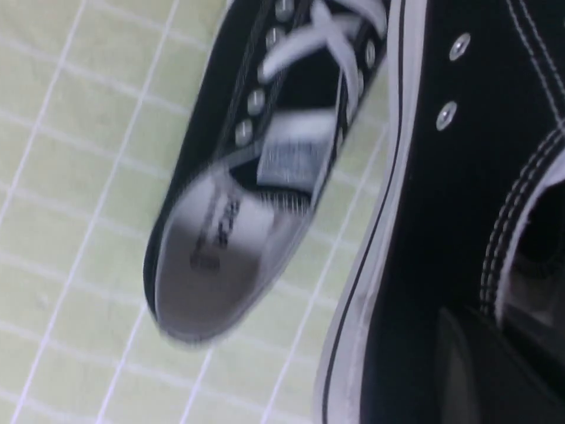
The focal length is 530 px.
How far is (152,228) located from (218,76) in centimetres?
10.2

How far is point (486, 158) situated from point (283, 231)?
163 mm

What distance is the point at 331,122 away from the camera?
24.3cm

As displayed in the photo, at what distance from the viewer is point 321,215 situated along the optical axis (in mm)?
331

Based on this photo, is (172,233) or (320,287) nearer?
(172,233)

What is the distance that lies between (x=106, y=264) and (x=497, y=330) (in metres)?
0.259

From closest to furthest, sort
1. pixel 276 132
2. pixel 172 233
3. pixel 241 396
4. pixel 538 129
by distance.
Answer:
1. pixel 538 129
2. pixel 276 132
3. pixel 172 233
4. pixel 241 396

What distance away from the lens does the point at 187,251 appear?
29.5cm

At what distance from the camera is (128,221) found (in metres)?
0.314

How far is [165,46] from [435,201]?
236mm

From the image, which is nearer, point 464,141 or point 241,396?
point 464,141

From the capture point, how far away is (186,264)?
0.952ft

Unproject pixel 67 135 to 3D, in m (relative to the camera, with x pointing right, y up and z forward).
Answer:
(-0.124, 0.044, 0.306)

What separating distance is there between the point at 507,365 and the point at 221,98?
200mm

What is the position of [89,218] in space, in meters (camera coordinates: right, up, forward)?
(-0.113, -0.004, 0.310)

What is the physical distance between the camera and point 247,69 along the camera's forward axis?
0.255 meters

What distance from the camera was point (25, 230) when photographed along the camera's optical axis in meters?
0.306

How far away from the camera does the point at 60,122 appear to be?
1.001 ft

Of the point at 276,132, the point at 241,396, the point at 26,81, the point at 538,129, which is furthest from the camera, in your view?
the point at 241,396

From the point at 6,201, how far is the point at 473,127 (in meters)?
0.274

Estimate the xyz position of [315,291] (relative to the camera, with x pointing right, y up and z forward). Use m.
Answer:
(0.021, -0.050, 0.333)

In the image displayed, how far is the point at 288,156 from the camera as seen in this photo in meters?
0.245

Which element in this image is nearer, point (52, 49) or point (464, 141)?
point (464, 141)
